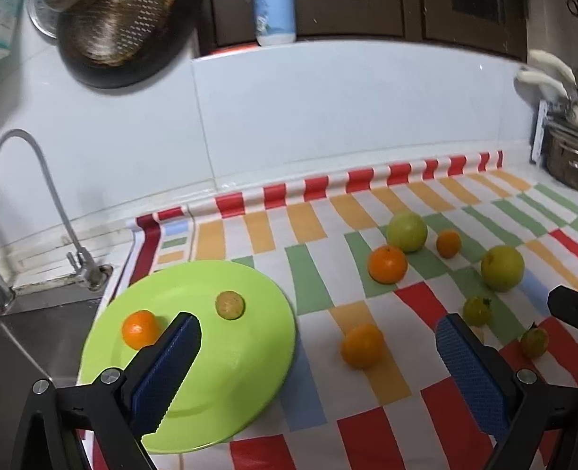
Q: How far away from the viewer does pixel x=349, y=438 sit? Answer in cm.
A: 16.4 centimeters.
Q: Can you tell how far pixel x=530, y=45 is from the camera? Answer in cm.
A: 42.0 centimeters.
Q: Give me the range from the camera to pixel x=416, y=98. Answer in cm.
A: 42.2 centimeters.
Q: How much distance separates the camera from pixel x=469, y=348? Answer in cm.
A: 7.5 centimeters.
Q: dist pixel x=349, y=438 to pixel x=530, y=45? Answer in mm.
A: 883 millimeters.
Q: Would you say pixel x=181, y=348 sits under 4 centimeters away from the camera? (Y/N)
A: N.
